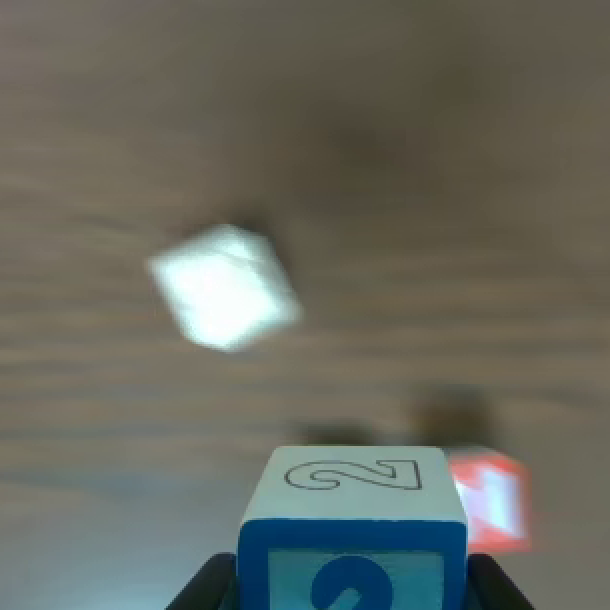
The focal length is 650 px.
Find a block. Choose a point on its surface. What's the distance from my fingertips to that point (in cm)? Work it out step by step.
Where the fingertips would meet: at (339, 591), depth ≈ 9.5 cm
Block: at (355, 531), depth ≈ 8.1 cm
Forward = object depth - fingertip depth = 8.1 - 9.5 = -1.4 cm
Right of the fingertips ≈ 0.2 cm
Down from the fingertips ≈ -1.2 cm
Total distance = sqrt(forward^2 + right^2 + down^2) = sqrt((-1.4)^2 + 0.2^2 + (-1.2)^2) = 1.9 cm
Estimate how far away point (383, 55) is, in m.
0.25
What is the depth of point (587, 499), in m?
0.25
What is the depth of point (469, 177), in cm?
25.2
